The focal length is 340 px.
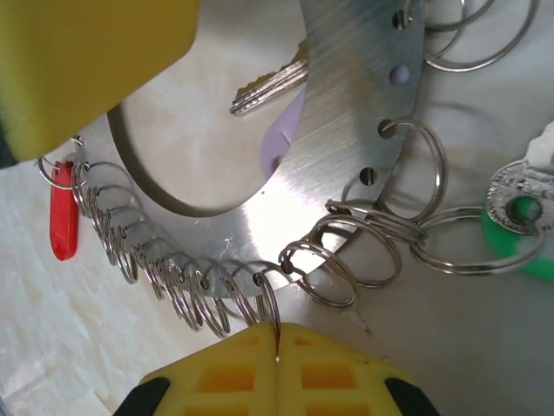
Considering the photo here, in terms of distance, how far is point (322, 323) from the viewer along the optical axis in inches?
3.79

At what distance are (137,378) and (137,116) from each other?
0.362 ft

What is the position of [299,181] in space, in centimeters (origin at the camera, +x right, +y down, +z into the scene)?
(0.6, -0.7, 9.3)

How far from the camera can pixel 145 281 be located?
0.137m

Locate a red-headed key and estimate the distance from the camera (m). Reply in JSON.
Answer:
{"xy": [64, 211], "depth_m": 0.160}

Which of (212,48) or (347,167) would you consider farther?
(212,48)

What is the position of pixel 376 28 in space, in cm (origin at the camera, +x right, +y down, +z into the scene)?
(2.3, -4.1, 7.8)

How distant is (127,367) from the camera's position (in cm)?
15.0

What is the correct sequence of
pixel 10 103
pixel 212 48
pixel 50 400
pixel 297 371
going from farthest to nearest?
1. pixel 50 400
2. pixel 212 48
3. pixel 297 371
4. pixel 10 103

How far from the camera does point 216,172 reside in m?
0.113

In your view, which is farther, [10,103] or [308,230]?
[308,230]

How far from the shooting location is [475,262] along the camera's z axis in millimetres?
75

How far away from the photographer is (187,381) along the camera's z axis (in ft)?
0.205

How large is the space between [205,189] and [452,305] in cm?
8.0

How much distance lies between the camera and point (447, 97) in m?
0.075

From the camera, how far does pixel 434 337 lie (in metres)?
0.081

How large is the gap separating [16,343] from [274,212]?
0.215 m

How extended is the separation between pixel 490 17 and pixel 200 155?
3.38 inches
